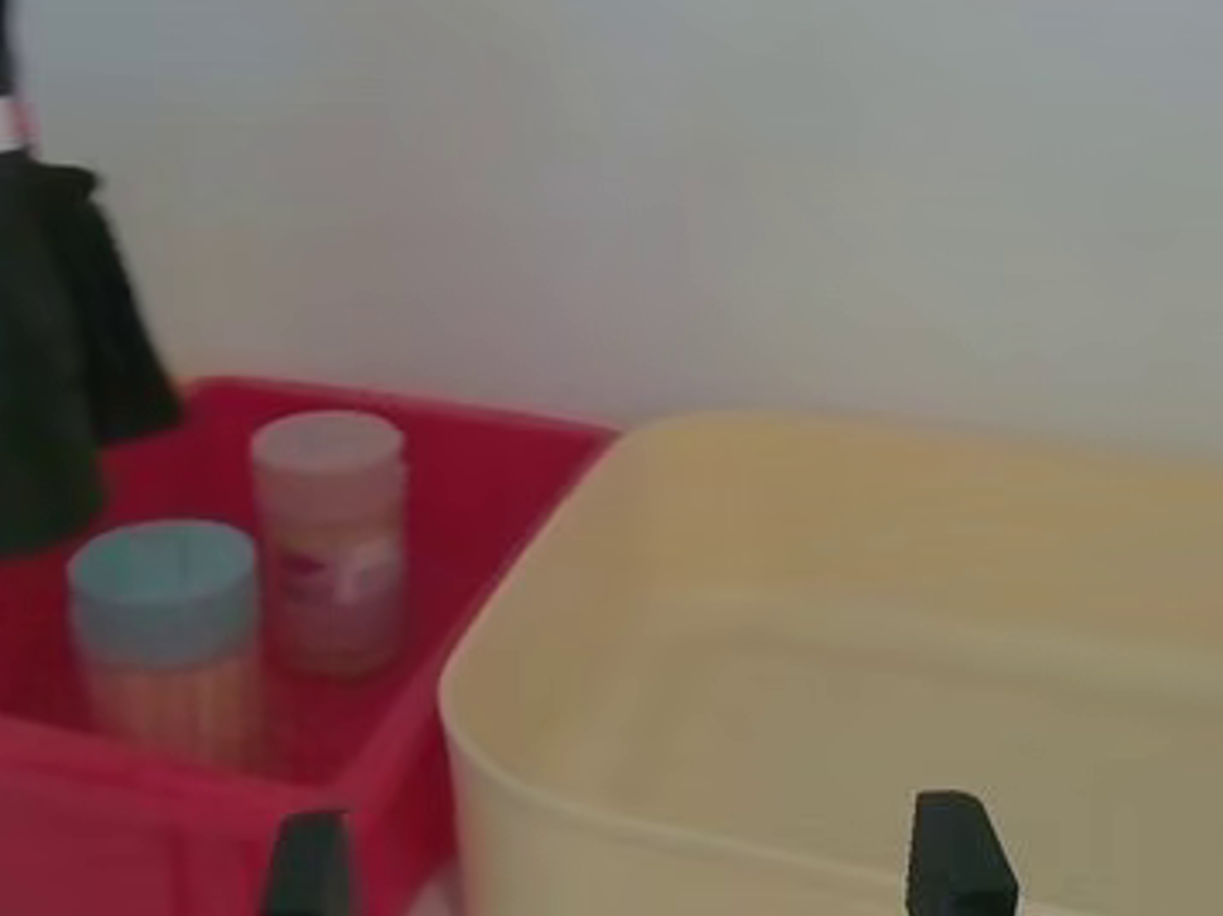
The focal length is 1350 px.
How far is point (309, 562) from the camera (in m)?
0.441
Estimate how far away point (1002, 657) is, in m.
0.488
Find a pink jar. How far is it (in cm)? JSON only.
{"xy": [333, 538], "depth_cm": 43.7}
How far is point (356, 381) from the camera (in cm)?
57.3
